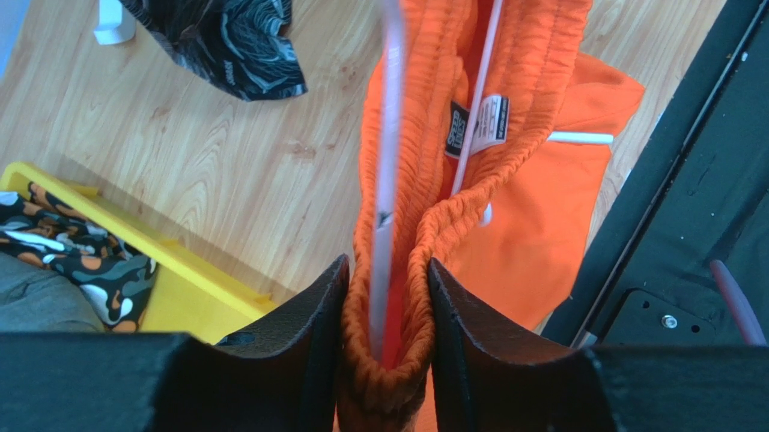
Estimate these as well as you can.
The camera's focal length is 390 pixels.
[request] To turn away from the yellow bin at (204, 305), should the wrist camera pan right or left?
(1) right (2) left
[reply] 1
[request] Hit the camouflage cloth at (51, 237) sideways toward the nearest side edge of the frame. Which way is that, left or right?
(1) right (2) left
[reply] 2
